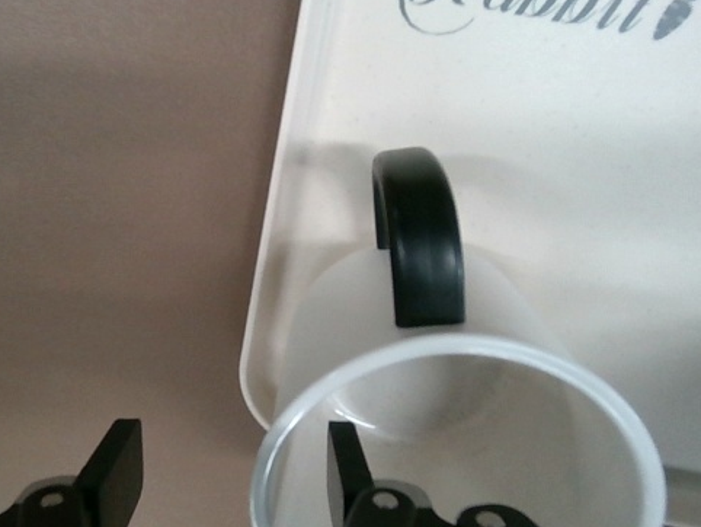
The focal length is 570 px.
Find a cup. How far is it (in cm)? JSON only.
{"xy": [474, 412], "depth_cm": 21.7}
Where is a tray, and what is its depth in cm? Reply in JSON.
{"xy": [540, 44], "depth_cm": 17.6}
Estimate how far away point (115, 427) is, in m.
0.153
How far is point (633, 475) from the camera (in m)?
0.129
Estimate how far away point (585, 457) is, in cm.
15.4
